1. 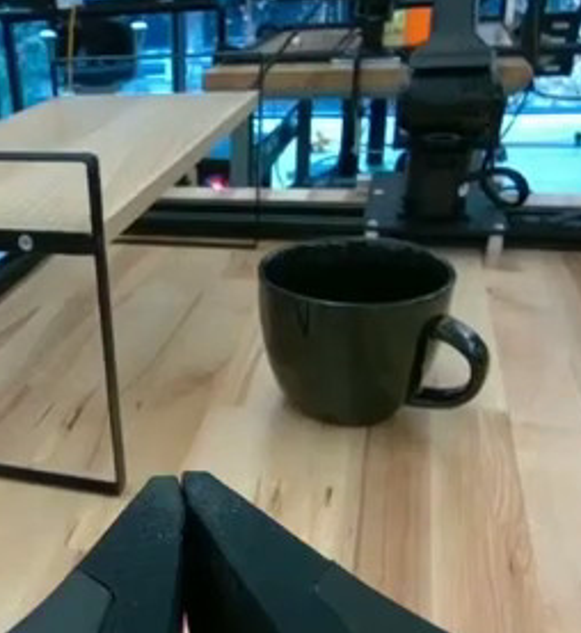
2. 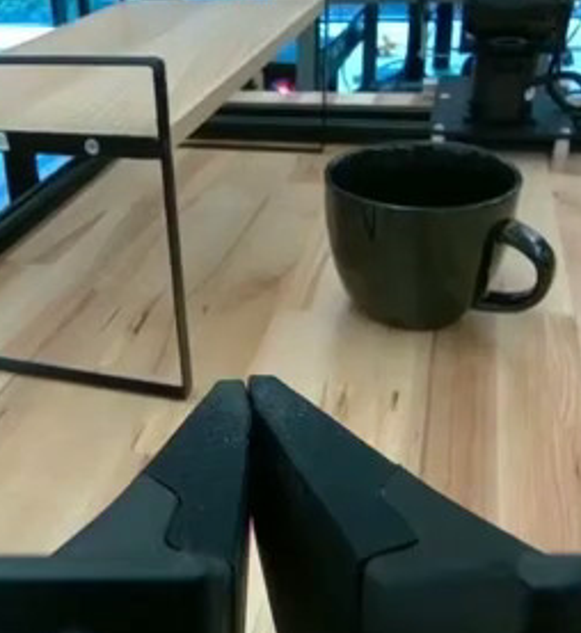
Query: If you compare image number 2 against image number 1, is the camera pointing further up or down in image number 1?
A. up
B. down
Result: A. up
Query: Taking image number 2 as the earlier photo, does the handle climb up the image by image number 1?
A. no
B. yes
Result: A. no
